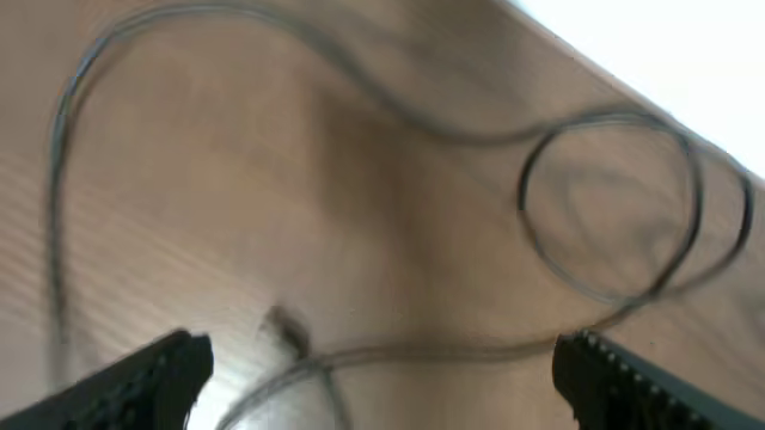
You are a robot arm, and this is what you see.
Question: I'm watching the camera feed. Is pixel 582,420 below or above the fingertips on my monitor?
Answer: Below

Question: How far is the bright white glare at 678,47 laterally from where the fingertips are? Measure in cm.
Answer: 19.4 cm to the right

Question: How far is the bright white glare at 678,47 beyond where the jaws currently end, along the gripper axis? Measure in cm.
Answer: 20.7 cm

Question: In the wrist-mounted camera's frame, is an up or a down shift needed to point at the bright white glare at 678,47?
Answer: Up

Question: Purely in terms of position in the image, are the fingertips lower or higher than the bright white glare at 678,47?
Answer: Lower

